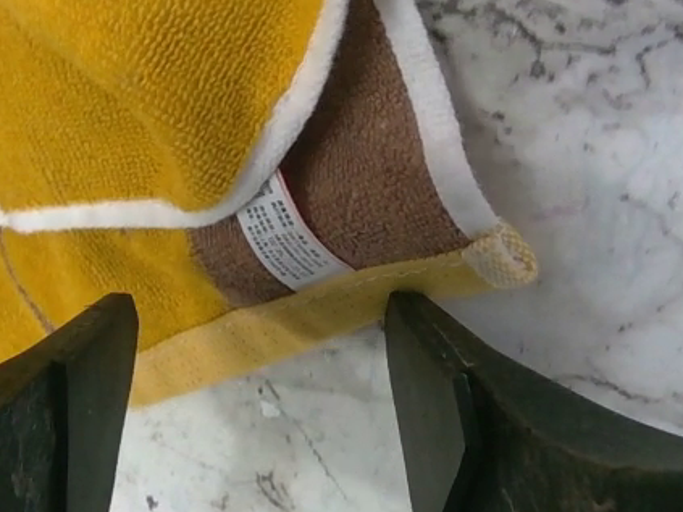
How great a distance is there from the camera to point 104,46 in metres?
0.117

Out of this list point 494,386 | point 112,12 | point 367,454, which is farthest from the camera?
point 367,454

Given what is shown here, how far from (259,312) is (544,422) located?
9.0 centimetres

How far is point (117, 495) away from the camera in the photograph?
0.733 ft

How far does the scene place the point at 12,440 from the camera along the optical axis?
0.081 meters

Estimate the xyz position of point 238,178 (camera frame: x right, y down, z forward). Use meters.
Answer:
(-0.019, -0.014, 0.129)

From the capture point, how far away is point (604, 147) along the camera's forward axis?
12.5 cm

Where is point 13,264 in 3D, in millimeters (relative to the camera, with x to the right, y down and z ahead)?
(-88, 2, 183)

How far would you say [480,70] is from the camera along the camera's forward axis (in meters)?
0.125

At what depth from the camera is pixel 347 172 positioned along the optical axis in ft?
0.430

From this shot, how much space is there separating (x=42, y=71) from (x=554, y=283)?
0.112 meters

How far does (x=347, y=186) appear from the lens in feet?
0.433

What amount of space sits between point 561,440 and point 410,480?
6.5 cm

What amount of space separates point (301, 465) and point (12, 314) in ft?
0.298

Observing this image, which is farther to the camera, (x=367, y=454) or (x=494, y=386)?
(x=367, y=454)

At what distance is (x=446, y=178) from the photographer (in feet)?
0.414

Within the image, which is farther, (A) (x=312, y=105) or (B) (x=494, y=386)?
(A) (x=312, y=105)

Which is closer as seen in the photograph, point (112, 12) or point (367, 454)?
point (112, 12)

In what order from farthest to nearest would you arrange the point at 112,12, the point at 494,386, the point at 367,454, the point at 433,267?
the point at 367,454, the point at 433,267, the point at 112,12, the point at 494,386

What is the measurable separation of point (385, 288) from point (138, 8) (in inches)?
2.83

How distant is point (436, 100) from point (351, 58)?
17 mm

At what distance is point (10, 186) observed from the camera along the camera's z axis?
15.5 centimetres

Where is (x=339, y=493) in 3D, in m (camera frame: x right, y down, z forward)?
(-0.001, 0.062, 0.187)
